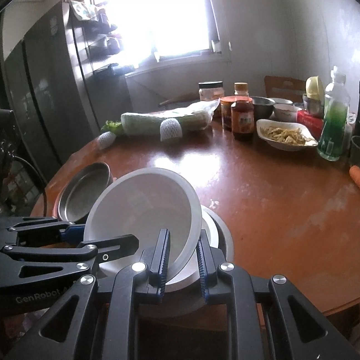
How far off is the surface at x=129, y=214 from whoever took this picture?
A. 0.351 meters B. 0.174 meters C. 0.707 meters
B. 0.174 meters
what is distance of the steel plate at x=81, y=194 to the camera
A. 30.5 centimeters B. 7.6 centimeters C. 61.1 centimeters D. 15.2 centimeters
A. 30.5 centimeters
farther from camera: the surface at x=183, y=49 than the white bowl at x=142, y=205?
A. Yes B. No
A. Yes
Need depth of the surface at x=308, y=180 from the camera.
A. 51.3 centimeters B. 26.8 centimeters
B. 26.8 centimeters
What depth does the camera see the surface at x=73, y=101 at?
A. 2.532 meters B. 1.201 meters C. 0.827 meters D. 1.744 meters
C. 0.827 meters
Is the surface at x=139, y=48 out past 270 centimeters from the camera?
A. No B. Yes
A. No
